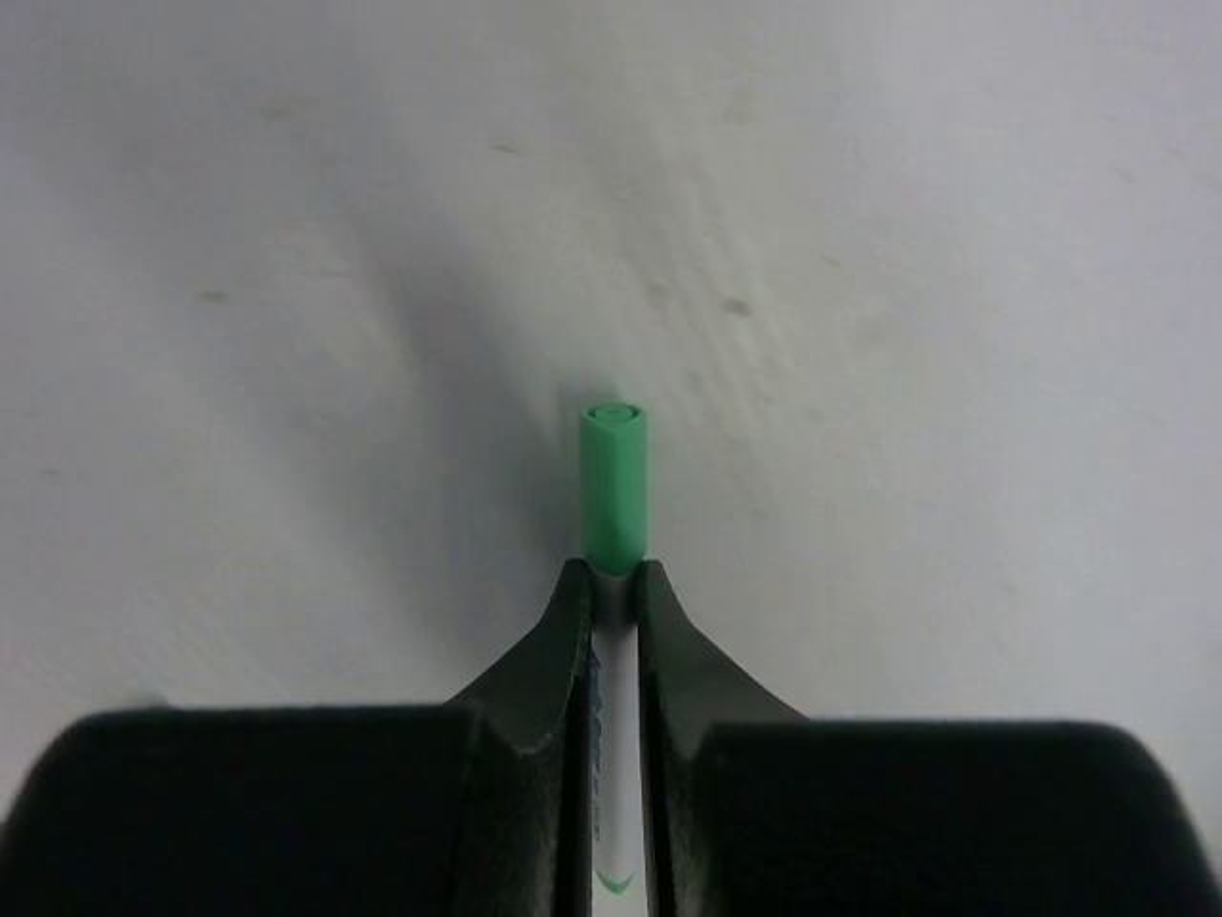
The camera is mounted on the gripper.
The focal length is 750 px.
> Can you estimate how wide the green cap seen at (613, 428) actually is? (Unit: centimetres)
Looks like 1.2 cm.
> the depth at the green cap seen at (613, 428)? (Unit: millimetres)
It's roughly 127 mm from the lens.
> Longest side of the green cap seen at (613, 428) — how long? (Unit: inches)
Best guess, 1.3 in.
